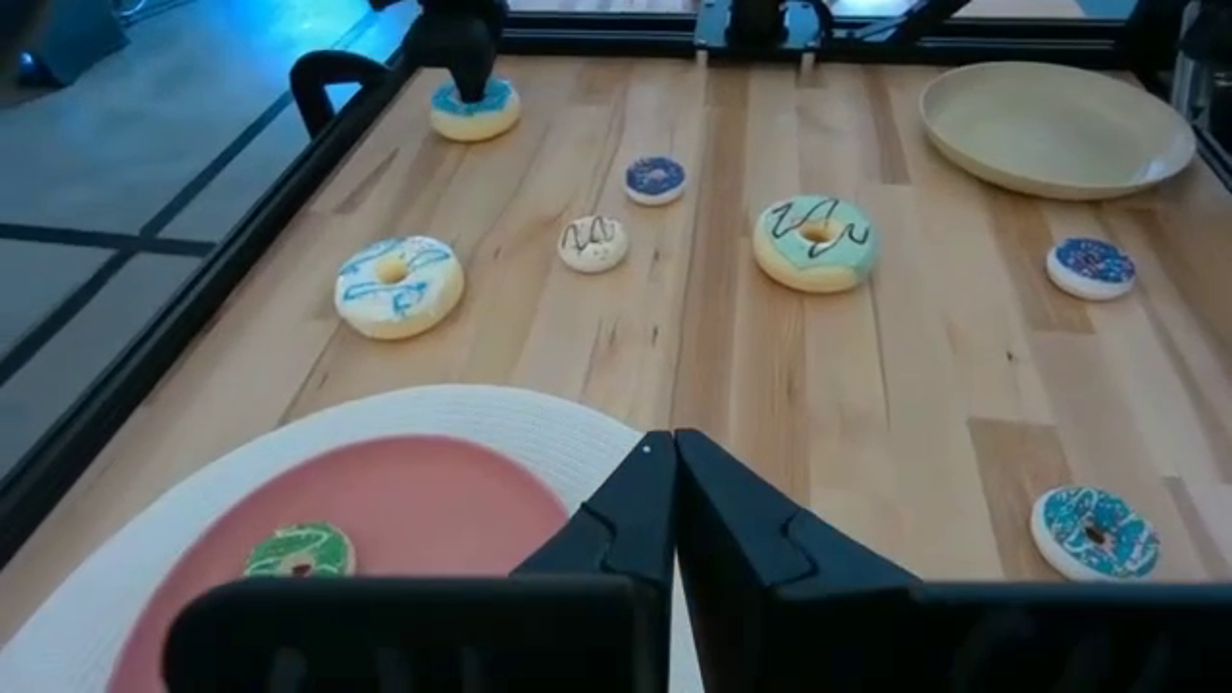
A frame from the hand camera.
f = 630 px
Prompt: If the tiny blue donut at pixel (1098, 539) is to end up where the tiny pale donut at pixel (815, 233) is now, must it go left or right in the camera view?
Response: left

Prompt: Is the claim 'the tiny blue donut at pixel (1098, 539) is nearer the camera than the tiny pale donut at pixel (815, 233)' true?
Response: yes

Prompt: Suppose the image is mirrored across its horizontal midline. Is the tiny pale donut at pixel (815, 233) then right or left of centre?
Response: right

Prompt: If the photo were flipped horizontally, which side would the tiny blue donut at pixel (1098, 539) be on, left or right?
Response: left

